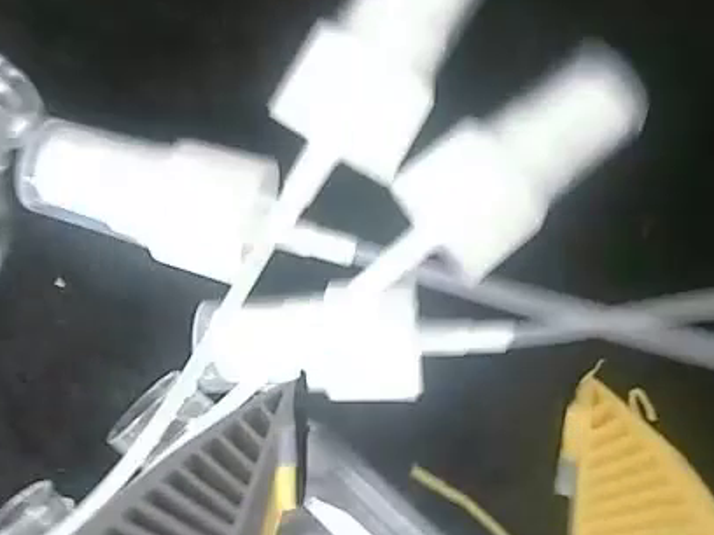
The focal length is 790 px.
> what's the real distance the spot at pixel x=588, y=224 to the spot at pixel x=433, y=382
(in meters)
~0.045 meters.
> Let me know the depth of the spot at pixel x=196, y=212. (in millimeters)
~140 millimeters.
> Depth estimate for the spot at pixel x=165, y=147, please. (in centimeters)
~14.4 centimeters.
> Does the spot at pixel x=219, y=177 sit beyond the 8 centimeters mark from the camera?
Yes.
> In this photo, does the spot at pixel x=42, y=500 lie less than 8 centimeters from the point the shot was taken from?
No.
